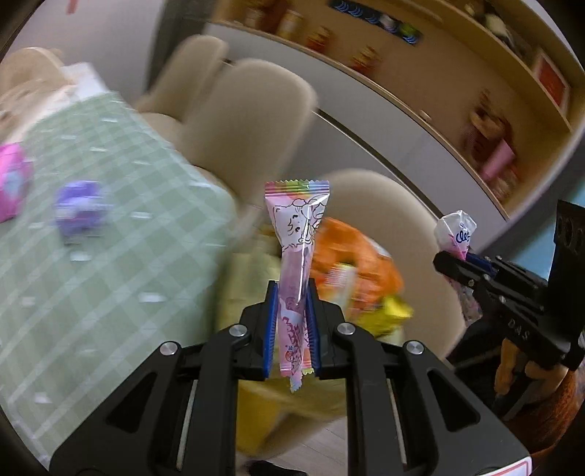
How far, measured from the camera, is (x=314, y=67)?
669 millimetres

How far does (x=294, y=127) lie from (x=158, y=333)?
559mm

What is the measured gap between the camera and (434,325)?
0.287 meters

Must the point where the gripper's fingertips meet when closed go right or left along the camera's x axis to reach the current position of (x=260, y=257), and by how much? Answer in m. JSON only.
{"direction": "left", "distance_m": 0.030}

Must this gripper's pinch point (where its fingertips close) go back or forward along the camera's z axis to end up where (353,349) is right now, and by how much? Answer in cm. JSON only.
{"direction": "back", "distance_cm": 6.5}

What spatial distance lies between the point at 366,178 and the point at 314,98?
35.4 cm

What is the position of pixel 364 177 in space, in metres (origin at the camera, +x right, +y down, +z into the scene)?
(0.118, -0.091, 0.337)

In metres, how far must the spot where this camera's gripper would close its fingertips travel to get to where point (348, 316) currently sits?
0.134

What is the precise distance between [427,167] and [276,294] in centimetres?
74.5

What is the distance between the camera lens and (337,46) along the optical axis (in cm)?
78.1

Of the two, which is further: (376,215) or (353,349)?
(376,215)

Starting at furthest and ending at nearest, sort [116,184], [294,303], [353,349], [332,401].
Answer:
[116,184], [332,401], [294,303], [353,349]

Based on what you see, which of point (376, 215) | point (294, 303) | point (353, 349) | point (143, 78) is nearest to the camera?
point (353, 349)

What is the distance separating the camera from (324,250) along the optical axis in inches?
11.73

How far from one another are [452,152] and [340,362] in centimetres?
76.7

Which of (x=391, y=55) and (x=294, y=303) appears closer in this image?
(x=294, y=303)

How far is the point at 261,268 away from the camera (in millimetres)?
218

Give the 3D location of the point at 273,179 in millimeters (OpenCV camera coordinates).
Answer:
(-48, -156, 625)

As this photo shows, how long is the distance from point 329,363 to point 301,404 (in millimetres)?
198

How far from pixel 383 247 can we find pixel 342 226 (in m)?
0.082

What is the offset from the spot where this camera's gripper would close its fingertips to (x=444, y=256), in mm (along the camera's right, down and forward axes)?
(122, -17, 16)

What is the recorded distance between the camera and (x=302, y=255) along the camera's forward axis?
11.1 cm

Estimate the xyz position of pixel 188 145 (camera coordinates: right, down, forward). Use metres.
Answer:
(-0.380, -0.331, 0.732)

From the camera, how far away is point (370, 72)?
76.0cm

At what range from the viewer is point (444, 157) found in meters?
0.575

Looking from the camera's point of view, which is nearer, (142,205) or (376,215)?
(142,205)

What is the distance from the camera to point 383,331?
9.14 inches
